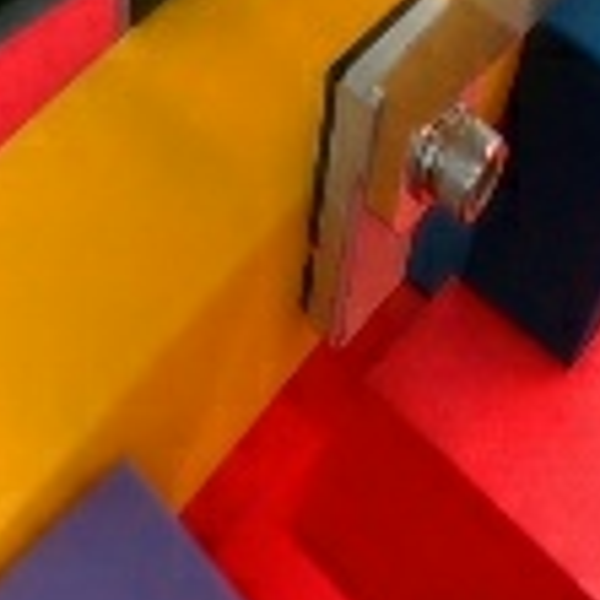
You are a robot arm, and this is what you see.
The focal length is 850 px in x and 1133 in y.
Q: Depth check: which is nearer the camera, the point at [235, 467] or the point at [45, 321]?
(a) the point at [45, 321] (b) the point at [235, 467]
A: a
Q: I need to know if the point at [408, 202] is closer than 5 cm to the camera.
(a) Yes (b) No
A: b
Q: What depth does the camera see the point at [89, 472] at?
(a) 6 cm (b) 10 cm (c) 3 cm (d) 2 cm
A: b
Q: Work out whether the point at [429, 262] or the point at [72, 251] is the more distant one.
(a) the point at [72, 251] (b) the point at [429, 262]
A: b
